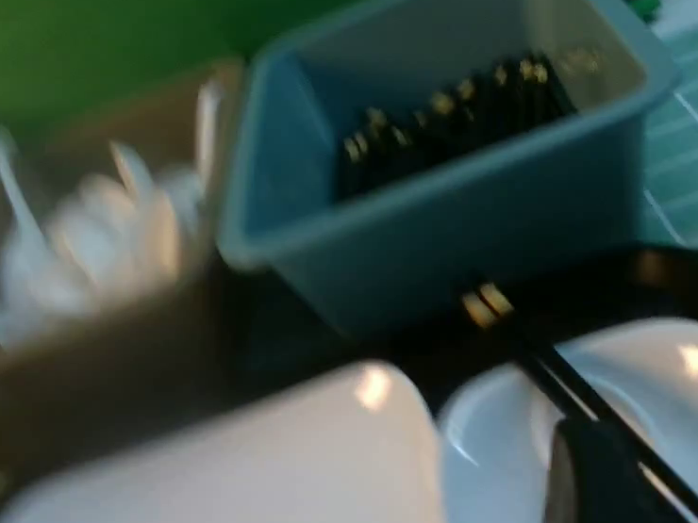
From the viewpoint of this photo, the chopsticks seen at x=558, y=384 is 33.0 cm away.
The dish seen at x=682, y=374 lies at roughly 31.8 cm from the camera.
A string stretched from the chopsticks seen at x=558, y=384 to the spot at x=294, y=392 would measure 13.8 cm.
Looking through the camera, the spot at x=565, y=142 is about 37.2 cm away.
